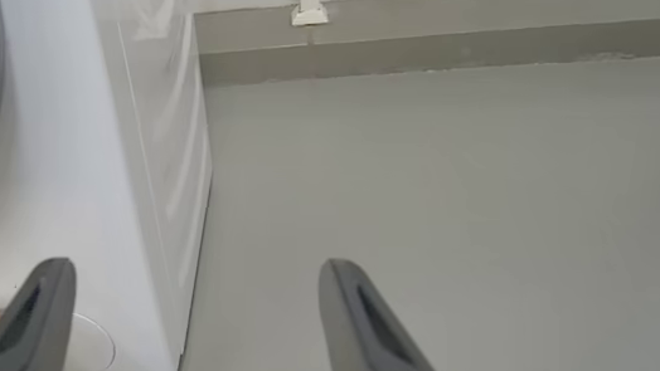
Which one is farther, camera-wise: the surface at (x=66, y=103) or the surface at (x=146, y=8)?
surface at (x=146, y=8)
Is the surface at (x=306, y=66) farther from the camera than the surface at (x=168, y=106), or is it the other way around?
surface at (x=306, y=66)
Tell me the distance from the camera to the surface at (x=421, y=264). (Unit: inches)
31.2
For the log: distance between the surface at (x=168, y=106) and the surface at (x=421, y=264)? (Unit: inches)
14.3
What's the spatial distance between the surface at (x=306, y=66) and the surface at (x=146, y=8)? (Unit: inches)
26.8
Next, the distance between the surface at (x=491, y=35) and the surface at (x=66, y=103). (Unit: inches)
37.2
Distance of the surface at (x=360, y=138) from the lens? (Unit: inches)
40.6
How far off is the surface at (x=491, y=35) from whoever took this picture? (Unit: inches)
47.9
